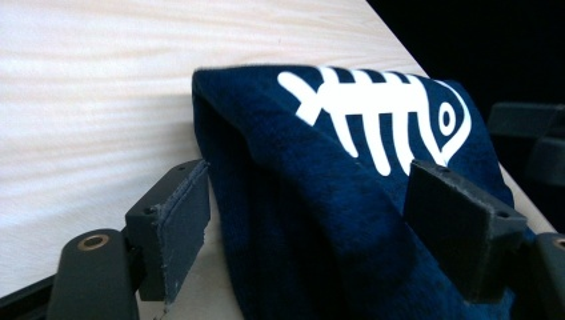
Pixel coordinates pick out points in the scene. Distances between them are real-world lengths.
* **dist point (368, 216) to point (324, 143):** 26mm
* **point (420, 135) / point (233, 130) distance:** 102mm
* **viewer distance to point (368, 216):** 85mm
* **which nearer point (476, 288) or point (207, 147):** Point (476, 288)
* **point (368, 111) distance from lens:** 141mm
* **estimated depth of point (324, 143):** 90mm
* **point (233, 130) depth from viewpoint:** 115mm
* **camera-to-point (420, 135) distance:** 156mm
